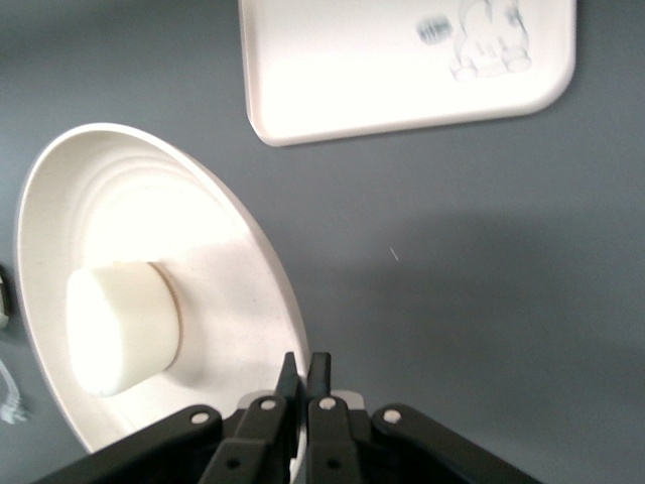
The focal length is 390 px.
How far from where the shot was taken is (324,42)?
374 millimetres

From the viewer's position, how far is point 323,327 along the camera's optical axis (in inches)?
17.12

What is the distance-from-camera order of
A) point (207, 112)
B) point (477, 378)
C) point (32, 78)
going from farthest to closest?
point (32, 78), point (207, 112), point (477, 378)

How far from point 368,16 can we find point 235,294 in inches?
11.79

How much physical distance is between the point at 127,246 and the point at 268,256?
9.3 cm

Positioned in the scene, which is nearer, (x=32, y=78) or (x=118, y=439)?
(x=118, y=439)

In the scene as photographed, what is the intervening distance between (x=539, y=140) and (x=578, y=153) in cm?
3.0

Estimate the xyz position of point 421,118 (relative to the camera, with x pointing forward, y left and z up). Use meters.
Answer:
(0.345, -0.086, 0.111)

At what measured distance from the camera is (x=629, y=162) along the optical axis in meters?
0.286

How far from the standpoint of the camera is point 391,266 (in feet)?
1.267

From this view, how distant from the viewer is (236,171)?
45.5cm

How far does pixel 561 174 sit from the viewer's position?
1.007 feet

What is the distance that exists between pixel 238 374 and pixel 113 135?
4.69 inches

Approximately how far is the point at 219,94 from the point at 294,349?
383 mm

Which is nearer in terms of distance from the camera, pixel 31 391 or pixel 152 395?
pixel 152 395

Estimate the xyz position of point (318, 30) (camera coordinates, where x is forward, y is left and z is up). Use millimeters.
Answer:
(375, 6, 206)

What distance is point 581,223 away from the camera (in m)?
0.306

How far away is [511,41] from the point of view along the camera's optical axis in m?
0.306

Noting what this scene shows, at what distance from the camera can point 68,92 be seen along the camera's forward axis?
570 millimetres

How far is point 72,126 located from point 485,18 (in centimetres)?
57.6

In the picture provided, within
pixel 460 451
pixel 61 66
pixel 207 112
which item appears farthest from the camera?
pixel 61 66

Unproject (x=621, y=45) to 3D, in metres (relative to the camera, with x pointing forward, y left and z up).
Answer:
(0.278, -0.213, 0.142)

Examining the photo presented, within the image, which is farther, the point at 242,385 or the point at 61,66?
the point at 61,66
